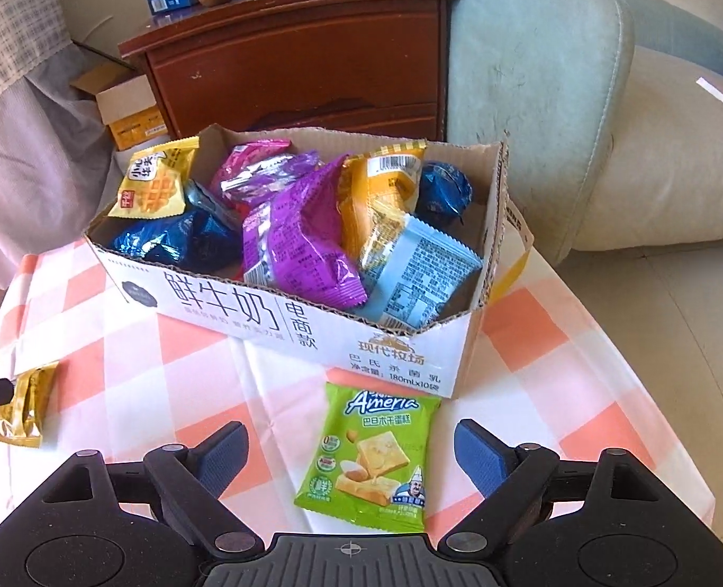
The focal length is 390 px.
**Question:** pale green sofa visible? Write 1 for yes and 0 for no.
**Answer:** 1

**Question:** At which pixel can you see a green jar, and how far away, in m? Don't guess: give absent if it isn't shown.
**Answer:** absent

**Question:** Not the pixel distance, the real one: how far is the spot at column 518, row 202 from the spot at column 116, row 476? I need it in m. A rough figure will do.
**Answer:** 0.50 meters

**Question:** Give the pixel coordinates of a yellow packet. Don't guess: give absent if it isn't shown.
**Answer:** column 26, row 402

**Question:** How far does the green Ameria cake packet at column 372, row 460 sit from the spot at column 202, row 279? I need it in m. A rough figure will do. Don't guess: give absent if it isn't shown.
**Answer:** 0.14 meters

**Question:** Give a pixel on a white cardboard box, and its distance along the optical axis in m. Don't guess: give absent if it isn't shown.
**Answer:** column 256, row 310, 0.22 meters

